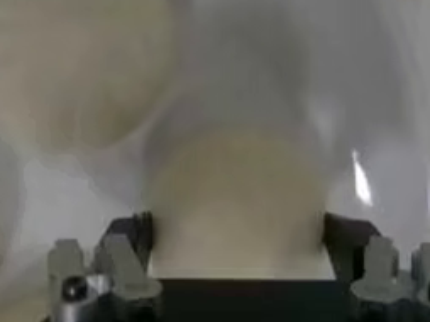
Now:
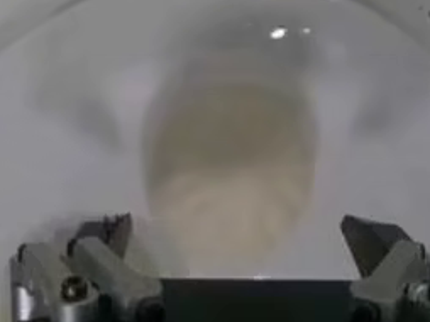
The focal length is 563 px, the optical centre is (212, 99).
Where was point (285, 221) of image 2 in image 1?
[147, 116]
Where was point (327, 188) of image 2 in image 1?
[200, 81]
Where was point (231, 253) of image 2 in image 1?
[78, 151]
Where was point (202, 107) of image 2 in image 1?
out of view
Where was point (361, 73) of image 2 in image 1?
out of view
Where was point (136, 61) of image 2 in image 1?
out of view
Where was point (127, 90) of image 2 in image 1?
out of view
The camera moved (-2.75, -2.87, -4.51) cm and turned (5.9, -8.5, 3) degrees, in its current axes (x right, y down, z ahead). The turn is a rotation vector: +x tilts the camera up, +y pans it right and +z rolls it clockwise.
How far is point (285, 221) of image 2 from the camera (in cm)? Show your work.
In image 1: (147, 116)
Lens distortion: small
Corrected for the turn = (147, 116) rotated by (-5.9, 8.5, -3) degrees = (233, 175)
Parallax in x = 233 − 285 = -52 px
Pixels from centre = 233 − 212 = 21 px
Depth = (focal length × move right − pixels from centre × move ahead) ÷ parallax = (563 × (-2.75) − 21 × (-4.51)) ÷ (-52) = (-1548.25 − (-94.71)) ÷ (-52) = -1453.54 ÷ (-52) = 28.0 cm
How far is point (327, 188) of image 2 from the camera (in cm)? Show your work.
In image 1: (200, 81)
Lens distortion: small
Corrected for the turn = (200, 81) rotated by (-5.9, 8.5, -3) degrees = (285, 138)
Parallax in y = 138 − 188 = -50 px
Pixels from centre = 138 − 99 = 39 px
Depth = (focal length × move down − pixels from centre × move ahead) ÷ parallax = (563 × (-2.87) − 39 × (-4.51)) ÷ (-50) = (-1615.81 − (-175.89)) ÷ (-50) = -1439.92 ÷ (-50) = 28.8 cm
